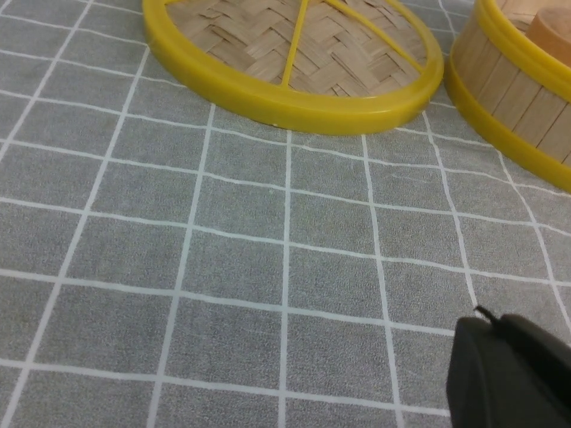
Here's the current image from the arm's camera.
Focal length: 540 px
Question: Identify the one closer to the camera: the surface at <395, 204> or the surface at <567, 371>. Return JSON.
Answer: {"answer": "surface at <567, 371>"}

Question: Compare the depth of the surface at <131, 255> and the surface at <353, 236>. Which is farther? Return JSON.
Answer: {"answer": "surface at <353, 236>"}

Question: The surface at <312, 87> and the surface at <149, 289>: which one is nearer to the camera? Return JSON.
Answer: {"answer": "surface at <149, 289>"}

